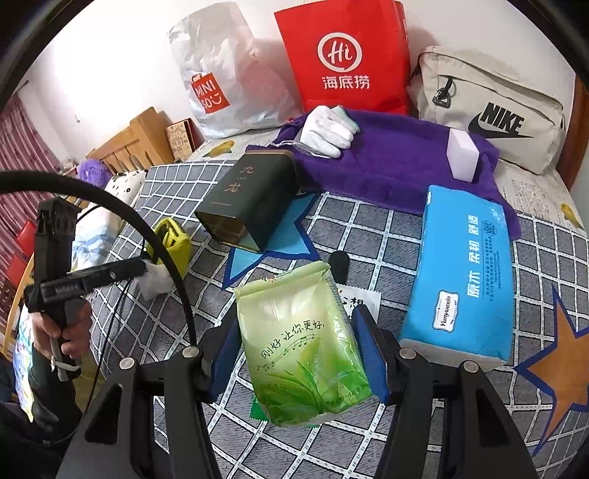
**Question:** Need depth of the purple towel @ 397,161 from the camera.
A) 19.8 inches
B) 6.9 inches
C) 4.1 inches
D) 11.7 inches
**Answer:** D

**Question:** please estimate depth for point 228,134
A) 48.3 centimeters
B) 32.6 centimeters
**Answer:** A

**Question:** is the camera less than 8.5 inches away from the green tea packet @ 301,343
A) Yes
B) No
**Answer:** A

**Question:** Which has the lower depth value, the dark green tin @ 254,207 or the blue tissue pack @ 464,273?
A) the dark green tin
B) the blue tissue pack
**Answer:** B

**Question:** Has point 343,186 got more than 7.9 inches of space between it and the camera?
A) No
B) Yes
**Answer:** B

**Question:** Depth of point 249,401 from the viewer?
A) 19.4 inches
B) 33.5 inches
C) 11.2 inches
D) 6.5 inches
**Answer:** D

